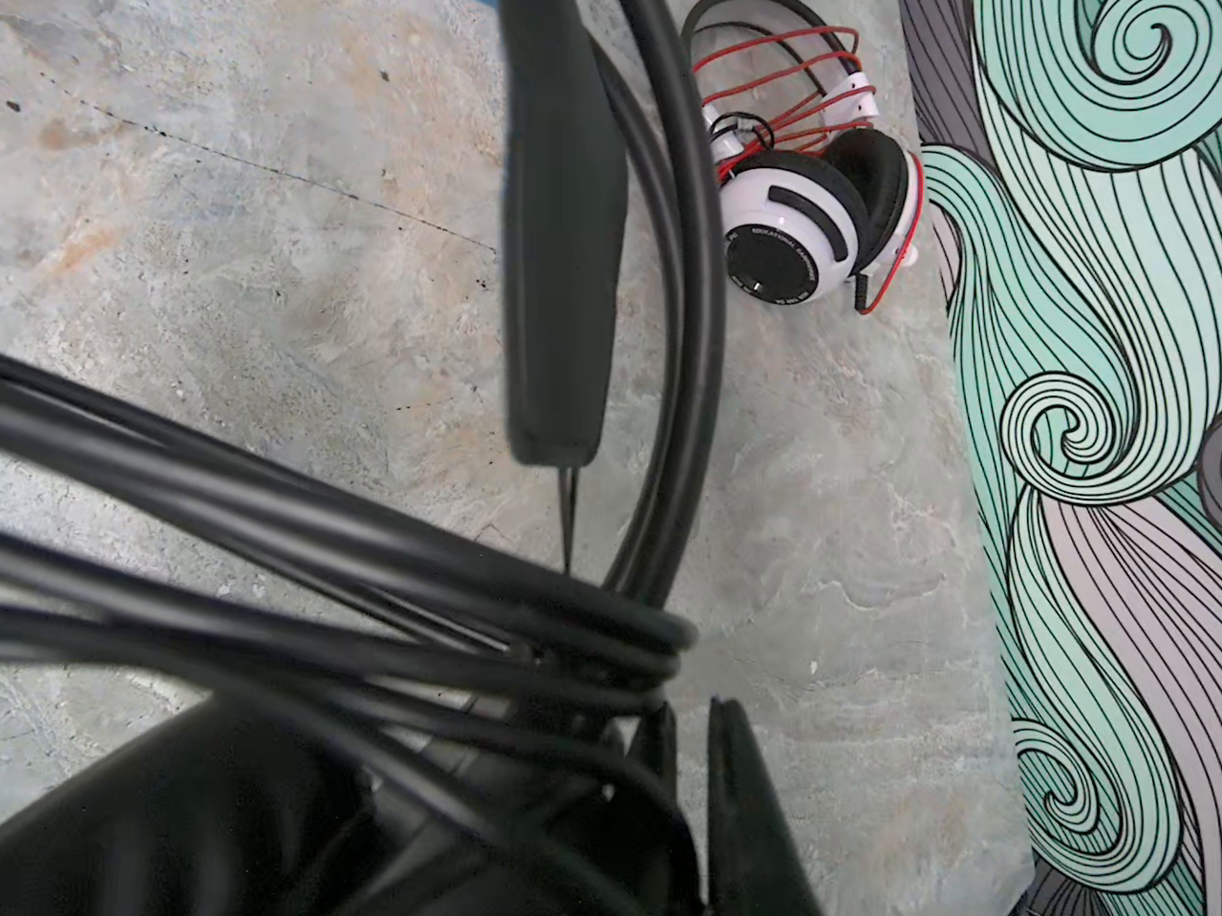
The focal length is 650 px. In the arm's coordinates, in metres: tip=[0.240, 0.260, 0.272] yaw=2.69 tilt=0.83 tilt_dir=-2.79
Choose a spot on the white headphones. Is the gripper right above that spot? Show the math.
White headphones: pixel (825, 202)
Where the gripper would land: (642, 709)
Error right in the image: about 0.235 m
Error up in the image: about 0.168 m
Image right, in the arm's axes = (cos(yaw), sin(yaw)) = (cos(2.69), sin(2.69)) = (-0.900, 0.436)
Image up, in the arm's axes = (-sin(yaw), cos(yaw)) = (-0.436, -0.900)
Move = error right * image right + error up * image up = 0.235 * (-0.900, 0.436) + 0.168 * (-0.436, -0.900) = (-0.285, -0.049) m
New position = tip + move = (0.240, 0.260) + (-0.285, -0.049) = (-0.045, 0.211) m
Distance to move = sqrt((-0.285)^2 + (-0.049)^2) = 0.289 m
Lined up (within 0.02 m)? 0.289 >= 0.02, so no
